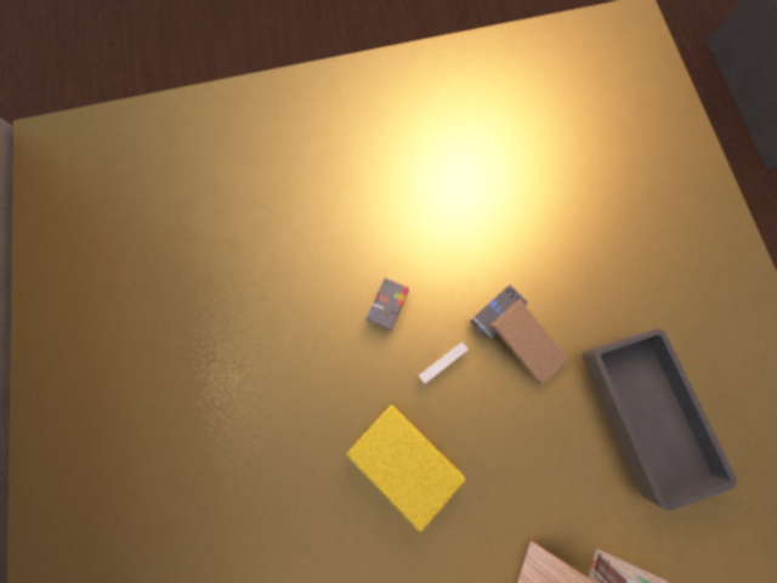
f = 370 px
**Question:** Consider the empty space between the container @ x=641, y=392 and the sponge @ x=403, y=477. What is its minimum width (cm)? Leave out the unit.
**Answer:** 18.5

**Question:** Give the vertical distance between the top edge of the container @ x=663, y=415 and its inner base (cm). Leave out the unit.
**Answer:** 2.5

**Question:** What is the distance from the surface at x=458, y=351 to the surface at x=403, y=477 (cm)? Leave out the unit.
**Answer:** 15.3

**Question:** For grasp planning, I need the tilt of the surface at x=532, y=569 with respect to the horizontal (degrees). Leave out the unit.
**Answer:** 41

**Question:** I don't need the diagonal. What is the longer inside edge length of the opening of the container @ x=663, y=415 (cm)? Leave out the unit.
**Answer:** 16.4

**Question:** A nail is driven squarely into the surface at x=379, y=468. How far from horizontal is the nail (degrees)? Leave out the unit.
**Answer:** 90

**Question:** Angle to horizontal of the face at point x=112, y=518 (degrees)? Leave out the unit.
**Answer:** 0

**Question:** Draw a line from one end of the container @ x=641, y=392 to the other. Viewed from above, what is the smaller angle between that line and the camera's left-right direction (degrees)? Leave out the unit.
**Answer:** 72

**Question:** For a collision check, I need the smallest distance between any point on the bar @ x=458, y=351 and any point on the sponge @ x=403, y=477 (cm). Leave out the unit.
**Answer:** 4.4

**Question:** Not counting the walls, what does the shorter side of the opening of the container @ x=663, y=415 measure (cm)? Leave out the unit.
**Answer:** 7.5

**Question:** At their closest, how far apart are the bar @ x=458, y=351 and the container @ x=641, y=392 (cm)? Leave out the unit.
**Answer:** 14.1

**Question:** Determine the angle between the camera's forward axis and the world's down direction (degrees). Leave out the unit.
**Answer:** 12

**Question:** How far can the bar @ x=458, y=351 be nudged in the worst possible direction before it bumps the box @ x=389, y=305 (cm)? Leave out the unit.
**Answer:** 6.3

